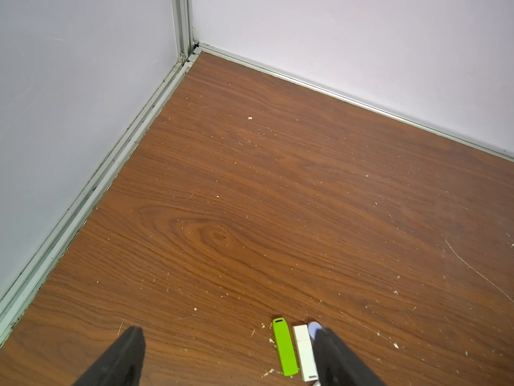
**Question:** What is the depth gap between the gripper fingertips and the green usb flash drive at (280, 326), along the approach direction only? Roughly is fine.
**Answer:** 12 cm from the fingertips.

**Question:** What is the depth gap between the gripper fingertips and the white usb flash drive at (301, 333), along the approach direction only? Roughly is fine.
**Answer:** 11 cm from the fingertips.

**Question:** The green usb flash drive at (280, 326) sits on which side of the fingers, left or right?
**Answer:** right

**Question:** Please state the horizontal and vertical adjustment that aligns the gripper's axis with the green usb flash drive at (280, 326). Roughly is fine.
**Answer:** It's 6 cm right and 16 cm down.

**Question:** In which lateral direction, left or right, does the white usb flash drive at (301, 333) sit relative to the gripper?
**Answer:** Right, no doubt.

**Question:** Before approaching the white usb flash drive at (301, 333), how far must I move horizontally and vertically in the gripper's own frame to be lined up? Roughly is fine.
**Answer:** The gripper should go 9 cm right and 17 cm down.

